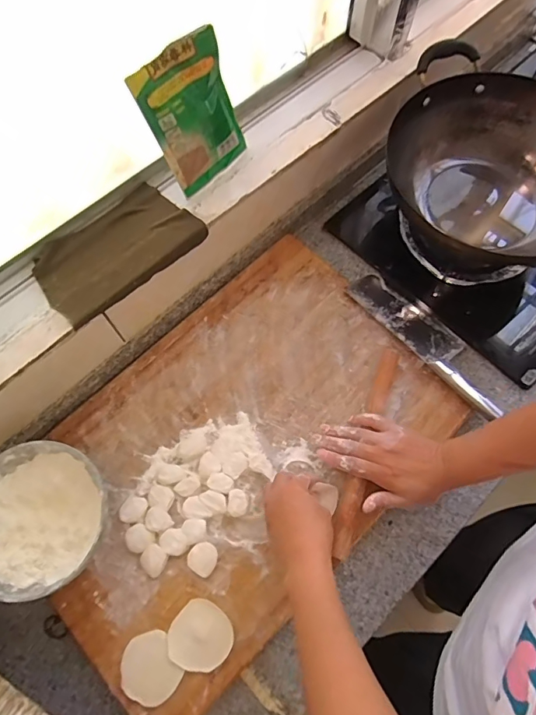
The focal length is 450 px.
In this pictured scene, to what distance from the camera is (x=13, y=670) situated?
0.532 metres

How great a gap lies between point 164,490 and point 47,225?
1.209 ft

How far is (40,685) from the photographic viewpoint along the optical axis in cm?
52.2

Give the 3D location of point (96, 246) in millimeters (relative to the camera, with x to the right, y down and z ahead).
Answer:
(-222, -143, 580)

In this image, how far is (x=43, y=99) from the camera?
0.552 meters

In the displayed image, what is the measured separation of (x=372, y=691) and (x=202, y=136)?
621 mm

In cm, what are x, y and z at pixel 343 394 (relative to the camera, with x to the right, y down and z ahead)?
(10.6, 5.2, 62.5)

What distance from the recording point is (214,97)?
56.5 centimetres

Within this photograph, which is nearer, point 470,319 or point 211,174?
point 211,174

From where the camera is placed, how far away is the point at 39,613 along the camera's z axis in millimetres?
552

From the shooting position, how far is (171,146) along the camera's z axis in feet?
1.835

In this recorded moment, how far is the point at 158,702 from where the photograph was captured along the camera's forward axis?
490 millimetres

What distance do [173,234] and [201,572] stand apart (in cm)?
42.7

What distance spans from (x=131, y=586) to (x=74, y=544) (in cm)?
8.7

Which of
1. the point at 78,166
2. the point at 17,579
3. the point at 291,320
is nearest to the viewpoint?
the point at 17,579

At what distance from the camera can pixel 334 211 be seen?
781 millimetres

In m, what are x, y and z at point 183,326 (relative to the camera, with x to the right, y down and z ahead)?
(-0.127, -0.046, 0.674)

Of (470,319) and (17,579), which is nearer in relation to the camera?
(17,579)

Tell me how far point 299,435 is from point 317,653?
0.267 metres

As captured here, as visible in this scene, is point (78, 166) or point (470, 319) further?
point (470, 319)

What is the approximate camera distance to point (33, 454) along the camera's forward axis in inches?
21.64

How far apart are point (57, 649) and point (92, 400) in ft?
1.015

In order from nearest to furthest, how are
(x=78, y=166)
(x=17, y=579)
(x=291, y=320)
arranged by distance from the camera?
1. (x=17, y=579)
2. (x=78, y=166)
3. (x=291, y=320)
